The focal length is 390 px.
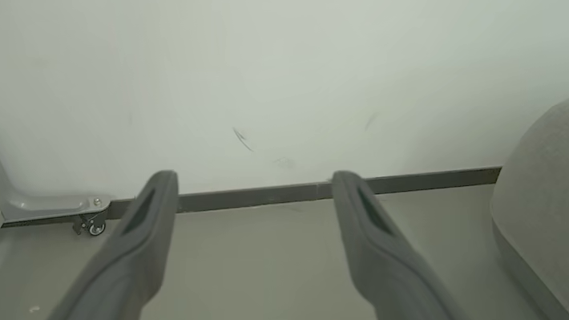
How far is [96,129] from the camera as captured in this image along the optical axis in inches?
28.23

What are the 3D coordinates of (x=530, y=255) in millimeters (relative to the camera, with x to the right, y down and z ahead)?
(365, 142, 587)

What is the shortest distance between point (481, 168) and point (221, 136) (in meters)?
0.60

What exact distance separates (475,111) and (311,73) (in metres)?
0.37

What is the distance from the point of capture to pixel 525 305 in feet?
2.20

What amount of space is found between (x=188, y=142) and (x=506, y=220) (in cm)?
57.7

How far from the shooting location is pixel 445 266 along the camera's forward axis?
0.74 meters

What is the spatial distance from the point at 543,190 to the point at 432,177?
13.81 inches

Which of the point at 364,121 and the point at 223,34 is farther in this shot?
the point at 364,121

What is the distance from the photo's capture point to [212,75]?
697mm

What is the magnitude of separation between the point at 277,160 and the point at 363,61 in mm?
262

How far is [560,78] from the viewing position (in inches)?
31.70

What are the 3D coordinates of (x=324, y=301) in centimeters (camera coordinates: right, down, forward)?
(6.9, 24.3, 66.9)

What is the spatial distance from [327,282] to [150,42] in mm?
525

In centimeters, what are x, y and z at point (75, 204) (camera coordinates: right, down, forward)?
(-41.4, 8.9, 74.6)

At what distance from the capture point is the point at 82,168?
756mm

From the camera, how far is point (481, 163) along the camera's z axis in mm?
905

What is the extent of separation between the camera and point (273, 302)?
666mm

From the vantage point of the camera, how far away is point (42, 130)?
69.9 cm

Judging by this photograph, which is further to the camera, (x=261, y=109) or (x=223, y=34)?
(x=261, y=109)

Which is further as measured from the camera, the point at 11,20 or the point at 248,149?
the point at 248,149
